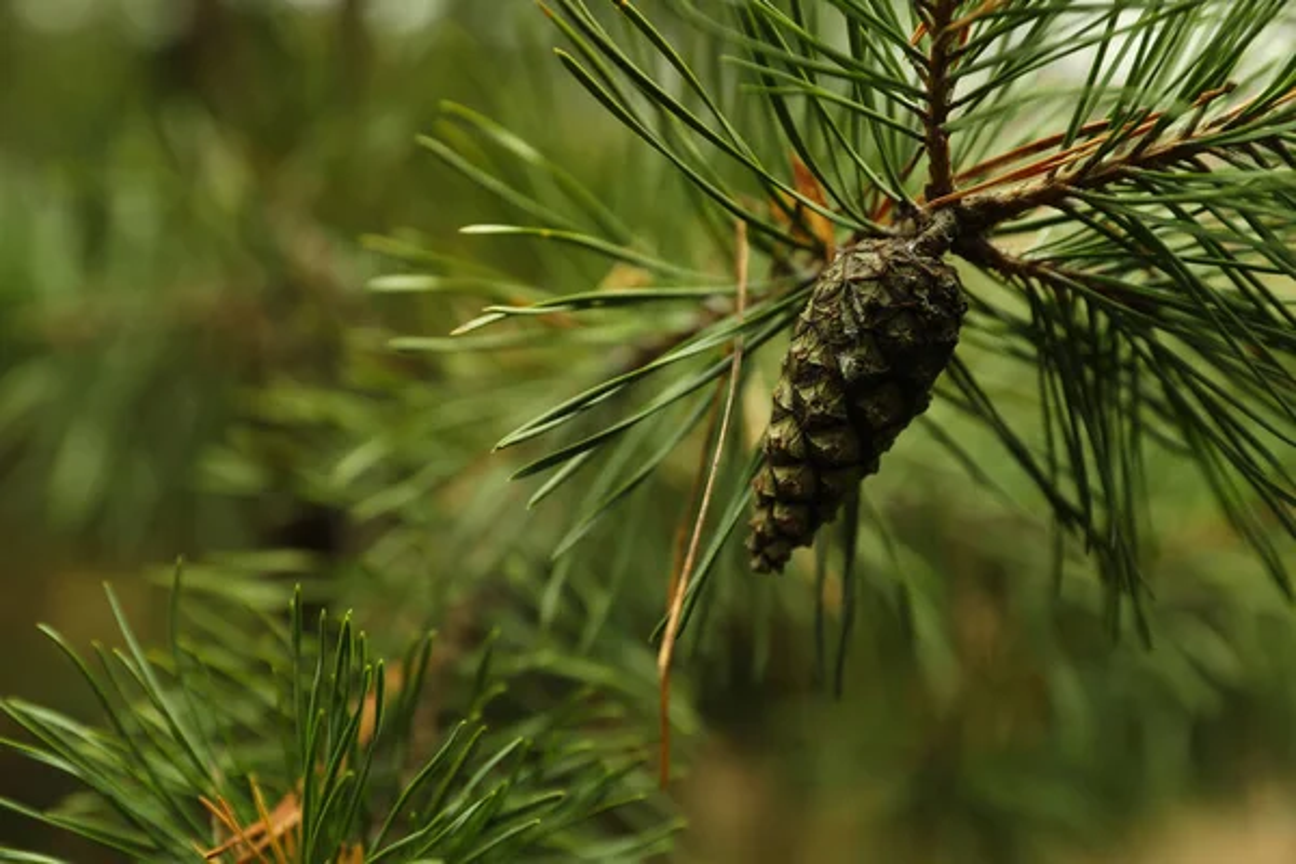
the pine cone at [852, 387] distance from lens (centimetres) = 27.4
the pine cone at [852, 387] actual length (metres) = 0.050
